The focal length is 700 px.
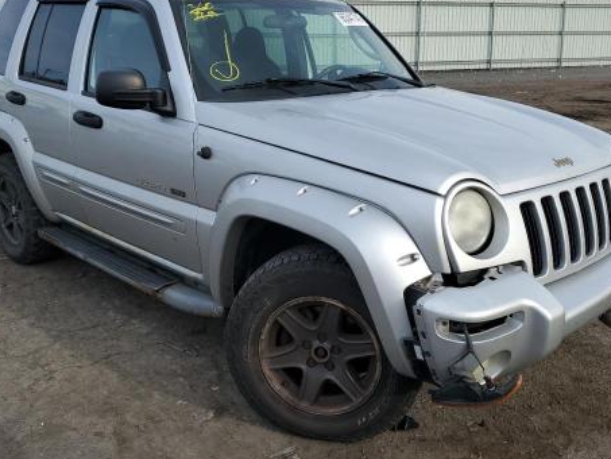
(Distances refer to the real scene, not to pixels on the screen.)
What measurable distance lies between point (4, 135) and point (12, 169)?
0.28 meters

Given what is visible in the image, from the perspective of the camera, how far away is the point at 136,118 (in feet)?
11.9

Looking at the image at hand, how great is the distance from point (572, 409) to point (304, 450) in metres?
1.30

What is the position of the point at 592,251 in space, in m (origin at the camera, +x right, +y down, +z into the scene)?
(1.26, 0.10, 3.05)

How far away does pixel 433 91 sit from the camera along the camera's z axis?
13.4ft

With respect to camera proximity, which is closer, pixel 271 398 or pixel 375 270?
pixel 375 270

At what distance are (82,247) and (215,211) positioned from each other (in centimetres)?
150

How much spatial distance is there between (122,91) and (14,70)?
2005mm

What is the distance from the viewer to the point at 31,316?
4355 millimetres

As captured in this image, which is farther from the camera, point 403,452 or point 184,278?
point 184,278

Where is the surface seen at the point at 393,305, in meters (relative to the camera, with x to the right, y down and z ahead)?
(0.32, 0.27, 2.51)

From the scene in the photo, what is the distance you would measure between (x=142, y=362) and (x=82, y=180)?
1177 millimetres

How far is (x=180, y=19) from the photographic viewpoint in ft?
11.6

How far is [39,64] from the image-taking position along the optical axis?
4.58 metres

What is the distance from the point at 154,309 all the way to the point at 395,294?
2344 mm

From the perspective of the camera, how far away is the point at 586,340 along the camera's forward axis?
3.99 m

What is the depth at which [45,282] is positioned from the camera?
492cm

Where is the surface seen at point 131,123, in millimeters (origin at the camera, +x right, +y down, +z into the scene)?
(-920, -560, 3662)

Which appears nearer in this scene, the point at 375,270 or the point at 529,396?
the point at 375,270

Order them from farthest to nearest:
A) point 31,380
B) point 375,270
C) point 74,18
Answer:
1. point 74,18
2. point 31,380
3. point 375,270

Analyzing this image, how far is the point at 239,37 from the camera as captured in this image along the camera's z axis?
12.1ft

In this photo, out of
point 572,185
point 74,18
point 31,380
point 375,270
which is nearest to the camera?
point 375,270

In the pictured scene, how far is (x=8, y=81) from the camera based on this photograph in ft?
15.9
